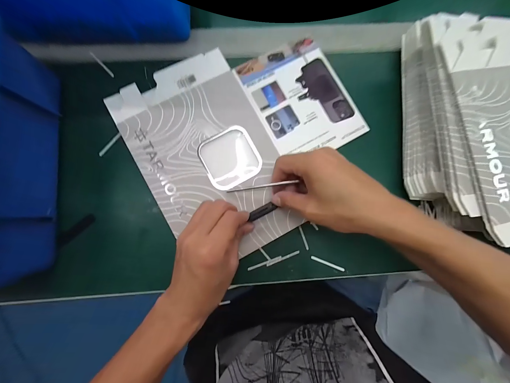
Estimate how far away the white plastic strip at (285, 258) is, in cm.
26.8
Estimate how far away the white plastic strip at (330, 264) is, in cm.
27.0
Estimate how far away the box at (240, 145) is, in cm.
27.6
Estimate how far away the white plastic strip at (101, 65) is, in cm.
27.2
